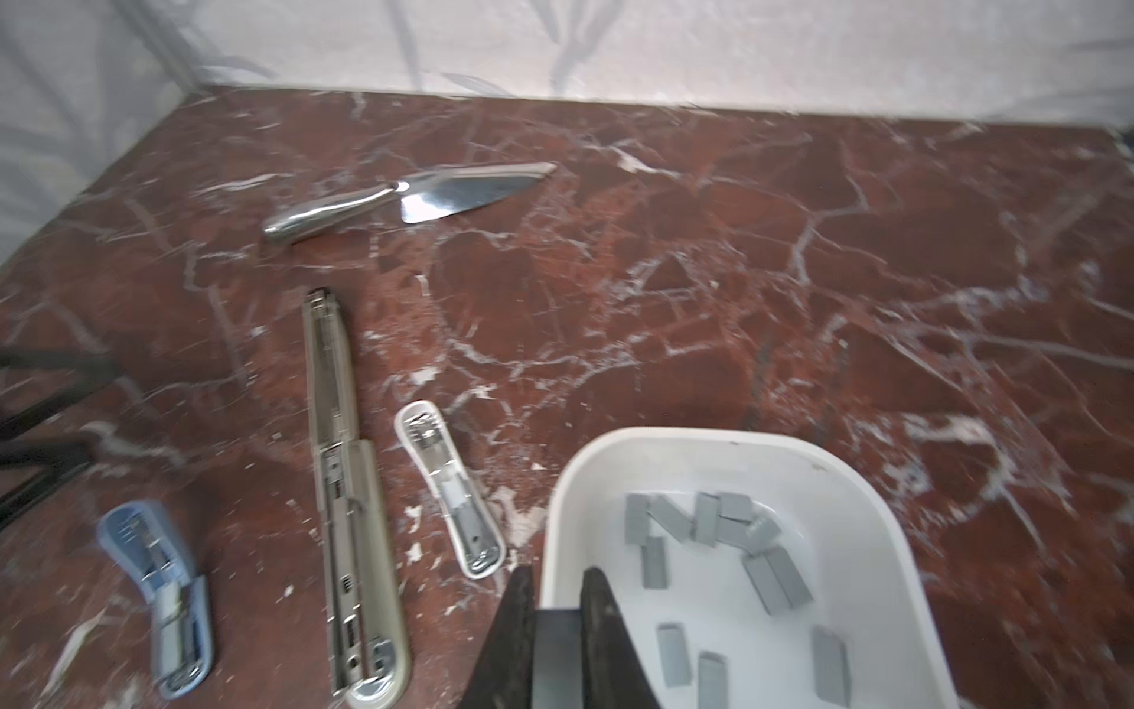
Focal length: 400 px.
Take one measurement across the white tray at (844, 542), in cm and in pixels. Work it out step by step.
Actual span ≈ 16.4 cm
Edge pixels: (543, 568), (915, 568)
Span in pixels = 915 − 543 = 372 px
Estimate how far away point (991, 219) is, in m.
0.343
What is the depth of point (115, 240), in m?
0.449
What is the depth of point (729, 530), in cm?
24.1
